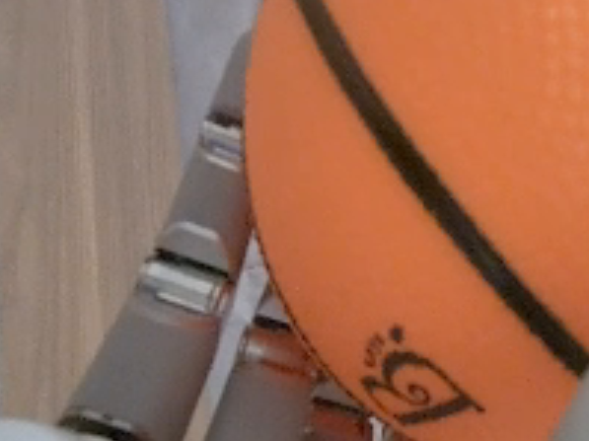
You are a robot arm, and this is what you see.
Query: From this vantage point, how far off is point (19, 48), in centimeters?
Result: 37.1 cm
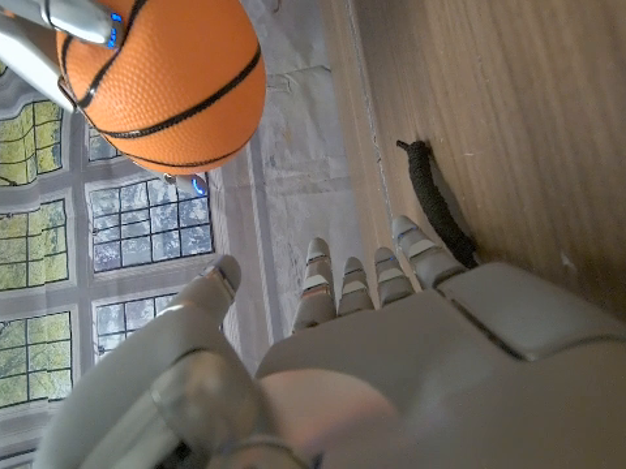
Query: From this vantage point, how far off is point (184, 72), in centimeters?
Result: 15.0 cm
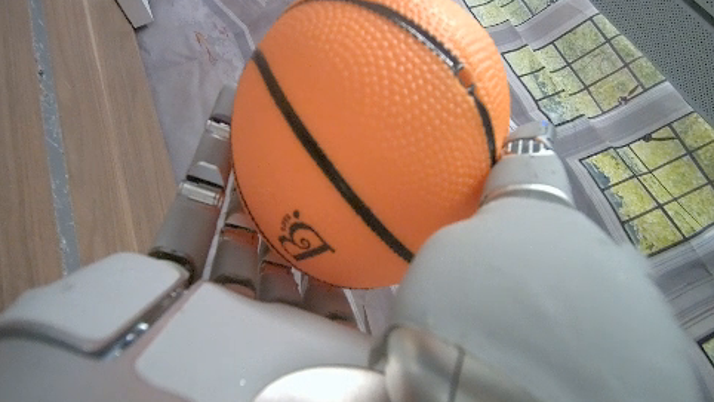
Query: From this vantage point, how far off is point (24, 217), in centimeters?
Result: 20.0 cm
